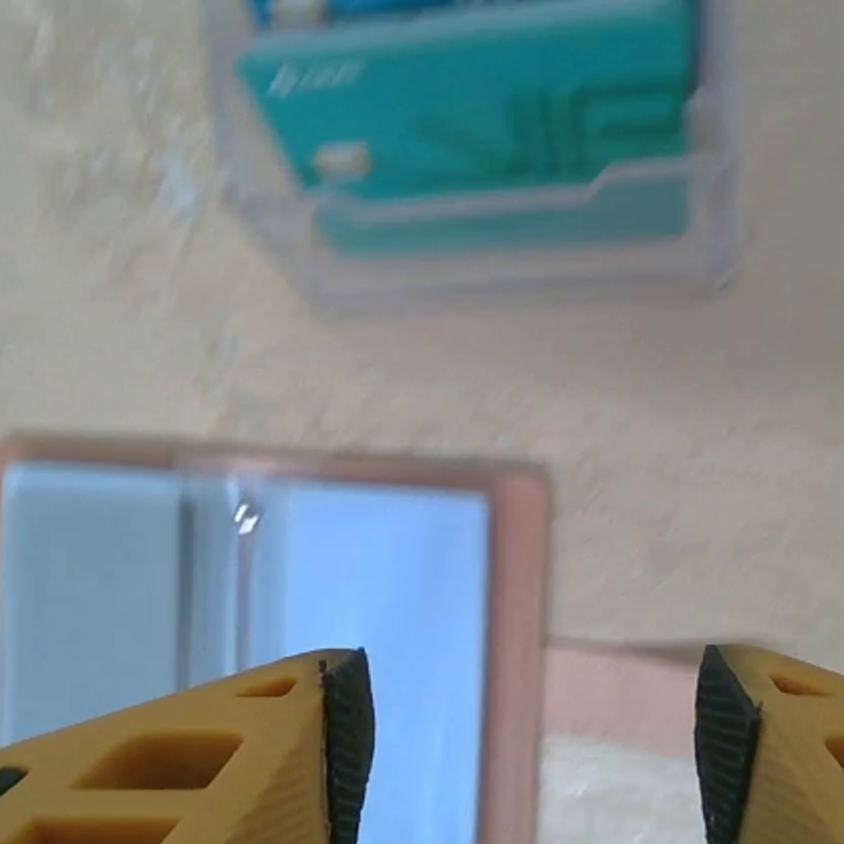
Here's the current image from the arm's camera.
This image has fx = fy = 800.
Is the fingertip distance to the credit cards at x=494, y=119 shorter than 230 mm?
yes
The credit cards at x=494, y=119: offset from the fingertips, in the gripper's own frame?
left by 9 mm; up by 50 mm; forward by 105 mm
